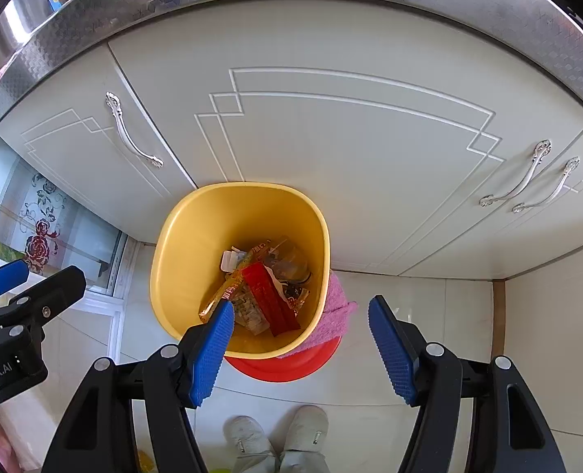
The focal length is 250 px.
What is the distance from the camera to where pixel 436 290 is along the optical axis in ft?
2.298

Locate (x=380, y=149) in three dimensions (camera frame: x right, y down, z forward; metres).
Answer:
(0.083, -0.082, 0.216)

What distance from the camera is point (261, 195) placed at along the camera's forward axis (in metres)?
0.327

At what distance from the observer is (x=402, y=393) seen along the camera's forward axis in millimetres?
68

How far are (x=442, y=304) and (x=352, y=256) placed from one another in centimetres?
40.7

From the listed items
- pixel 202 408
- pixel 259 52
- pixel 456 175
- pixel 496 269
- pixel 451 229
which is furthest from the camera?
pixel 202 408

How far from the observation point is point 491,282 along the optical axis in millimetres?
687

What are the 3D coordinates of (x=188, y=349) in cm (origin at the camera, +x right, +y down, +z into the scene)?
(-3.8, 4.1, 8.0)

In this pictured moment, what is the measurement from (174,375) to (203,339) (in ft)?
0.067

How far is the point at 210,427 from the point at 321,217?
774 mm

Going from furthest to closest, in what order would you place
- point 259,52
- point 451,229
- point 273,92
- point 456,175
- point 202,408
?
point 202,408 → point 451,229 → point 456,175 → point 273,92 → point 259,52

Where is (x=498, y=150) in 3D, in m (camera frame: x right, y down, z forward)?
(0.193, -0.082, 0.165)

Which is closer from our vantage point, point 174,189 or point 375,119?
point 375,119

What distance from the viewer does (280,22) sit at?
111 mm

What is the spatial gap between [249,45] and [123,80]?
0.128m

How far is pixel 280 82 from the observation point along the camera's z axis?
0.162m

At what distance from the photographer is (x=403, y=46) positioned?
111mm

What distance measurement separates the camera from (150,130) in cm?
22.7

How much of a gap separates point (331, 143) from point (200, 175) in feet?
0.598

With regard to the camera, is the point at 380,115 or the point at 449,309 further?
the point at 449,309

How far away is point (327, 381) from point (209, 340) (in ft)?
2.254

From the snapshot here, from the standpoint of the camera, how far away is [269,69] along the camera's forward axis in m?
0.150

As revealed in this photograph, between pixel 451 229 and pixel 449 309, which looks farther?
pixel 449 309
